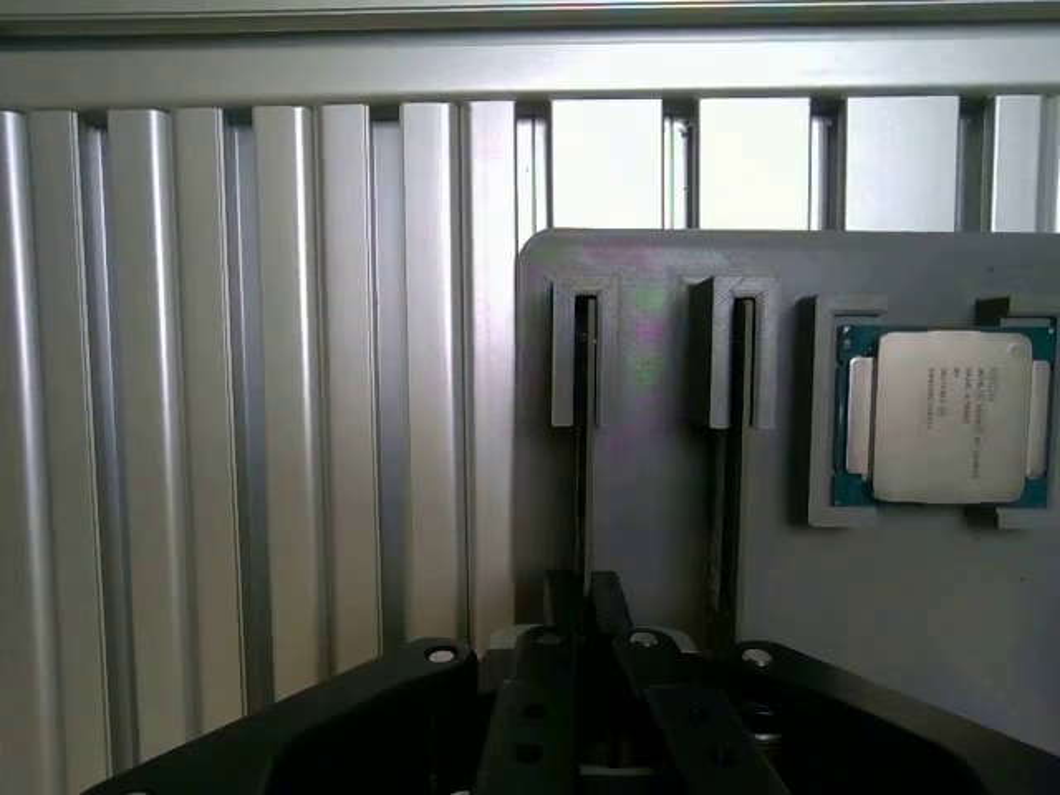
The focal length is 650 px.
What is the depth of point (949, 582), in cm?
17.1
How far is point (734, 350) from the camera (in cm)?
14.8
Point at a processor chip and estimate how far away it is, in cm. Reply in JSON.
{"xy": [951, 423], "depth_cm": 15.5}
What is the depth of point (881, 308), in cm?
15.6
